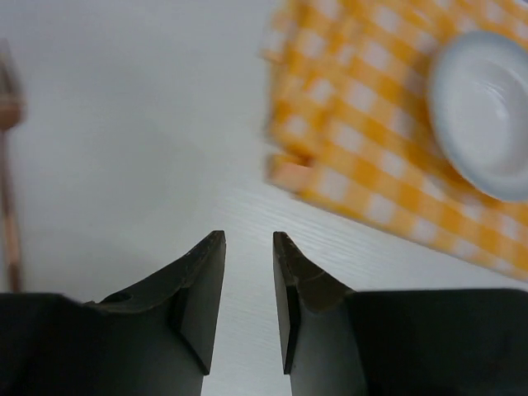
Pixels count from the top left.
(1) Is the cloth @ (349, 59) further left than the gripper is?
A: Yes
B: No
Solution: B
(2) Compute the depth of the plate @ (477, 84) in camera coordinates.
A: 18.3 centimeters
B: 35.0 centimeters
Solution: B
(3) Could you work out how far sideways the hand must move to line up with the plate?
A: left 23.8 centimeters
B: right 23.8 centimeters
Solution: B
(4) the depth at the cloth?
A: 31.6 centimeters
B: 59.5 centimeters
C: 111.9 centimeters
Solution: A
